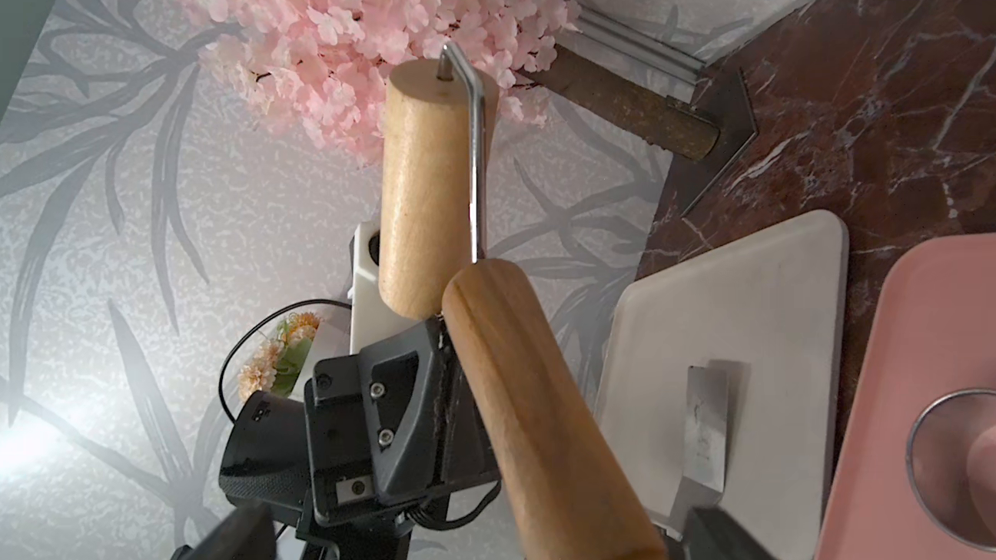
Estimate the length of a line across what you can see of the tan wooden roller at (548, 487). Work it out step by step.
Real size ≈ 2.4 cm
Opposite edges: (509, 500), (617, 465)
Apparent size = √((617 - 509)² + (500 - 465)²) = 114 px
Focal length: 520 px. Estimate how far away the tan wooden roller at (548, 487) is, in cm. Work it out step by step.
Depth = focal length · real size / apparent size = 520 · 2.4 / 114 = 10.9 cm
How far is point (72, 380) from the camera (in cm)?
74.3
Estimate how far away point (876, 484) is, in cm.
32.6
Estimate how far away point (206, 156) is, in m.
0.776
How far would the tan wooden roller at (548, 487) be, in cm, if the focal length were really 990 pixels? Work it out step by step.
Depth = focal length · real size / apparent size = 990 · 2.4 / 114 = 20.8 cm
